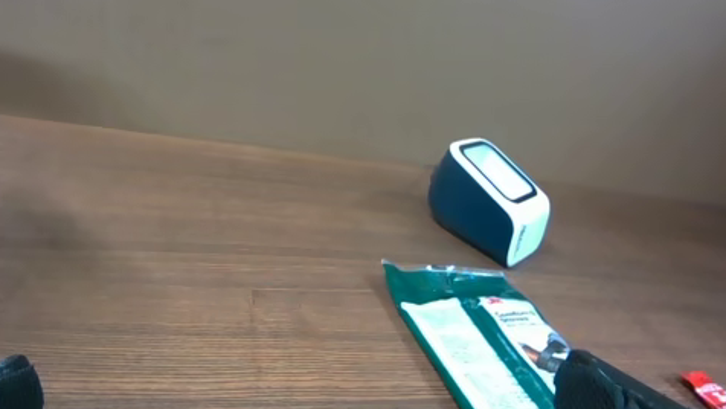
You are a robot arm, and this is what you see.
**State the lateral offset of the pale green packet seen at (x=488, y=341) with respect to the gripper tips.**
About 14 cm to the right, I think.

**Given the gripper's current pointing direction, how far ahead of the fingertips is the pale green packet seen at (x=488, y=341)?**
Still 22 cm.

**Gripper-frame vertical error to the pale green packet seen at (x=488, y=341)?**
Move the gripper 19 cm down.

